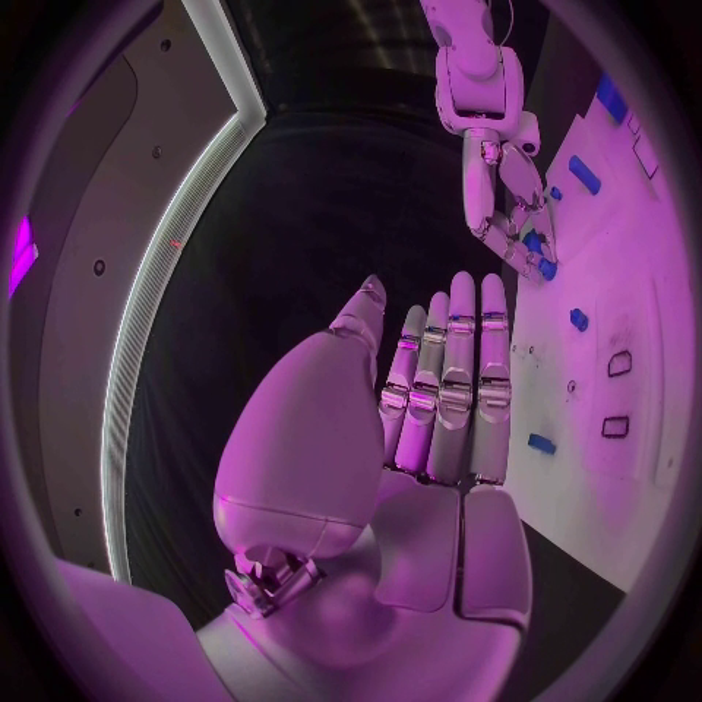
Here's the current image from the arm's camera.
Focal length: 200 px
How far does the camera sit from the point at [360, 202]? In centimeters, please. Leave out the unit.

72.4

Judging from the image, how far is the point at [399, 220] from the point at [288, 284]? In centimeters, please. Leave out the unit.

46.3

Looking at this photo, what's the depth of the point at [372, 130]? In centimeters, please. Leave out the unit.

82.1

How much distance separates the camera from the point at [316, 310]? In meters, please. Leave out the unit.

0.671

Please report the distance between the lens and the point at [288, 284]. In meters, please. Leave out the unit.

0.714

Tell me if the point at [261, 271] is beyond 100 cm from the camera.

no

